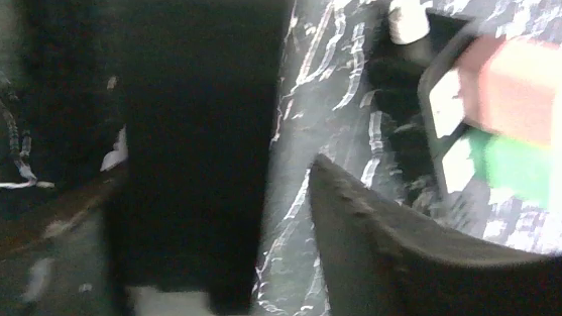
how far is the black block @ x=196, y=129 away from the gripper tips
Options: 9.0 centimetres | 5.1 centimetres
5.1 centimetres

